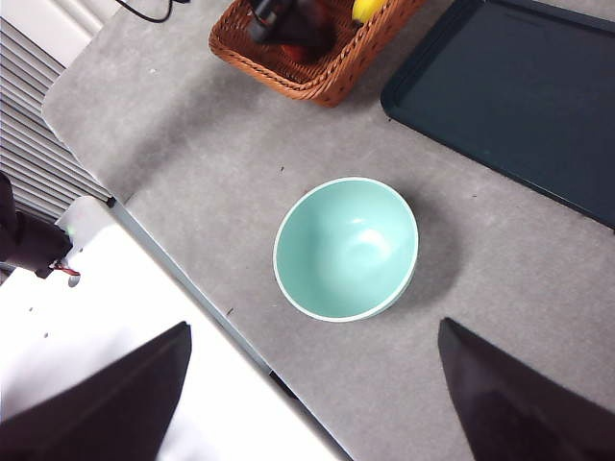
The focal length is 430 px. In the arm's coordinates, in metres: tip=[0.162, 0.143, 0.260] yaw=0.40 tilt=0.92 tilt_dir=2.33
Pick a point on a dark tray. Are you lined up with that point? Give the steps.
Dark tray: at (509, 81)
Going straight down, the gripper lands at: (449, 407)
Error right in the picture ~ 0.090 m
Error up in the picture ~ 0.272 m
Picture right, in the arm's axes = (cos(yaw), sin(yaw)) = (cos(0.40), sin(0.40)) = (0.921, 0.389)
Picture up, in the arm's axes = (-sin(yaw), cos(yaw)) = (-0.389, 0.921)
Move = error right * picture right + error up * picture up = 0.090 * (0.921, 0.389) + 0.272 * (-0.389, 0.921) = (-0.023, 0.286) m
Goal = tip + move = (0.162, 0.143) + (-0.023, 0.286) = (0.139, 0.429) m
Distance to move = sqrt((-0.023)**2 + 0.286**2) = 0.287 m
Lined up (within 0.02 m)? 0.287 >= 0.02, so no
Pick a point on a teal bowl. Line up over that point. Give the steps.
Teal bowl: at (347, 240)
Going straight down, the gripper lands at: (449, 407)
Error right in the picture ~ -0.070 m
Error up in the picture ~ 0.140 m
Picture right, in the arm's axes = (cos(yaw), sin(yaw)) = (cos(0.40), sin(0.40)) = (0.921, 0.389)
Picture up, in the arm's axes = (-sin(yaw), cos(yaw)) = (-0.389, 0.921)
Move = error right * picture right + error up * picture up = -0.070 * (0.921, 0.389) + 0.140 * (-0.389, 0.921) = (-0.119, 0.102) m
Goal = tip + move = (0.162, 0.143) + (-0.119, 0.102) = (0.043, 0.245) m
Distance to move = sqrt((-0.119)**2 + 0.102**2) = 0.157 m
Lined up to begin with (within 0.02 m)? 0.157 >= 0.02, so no
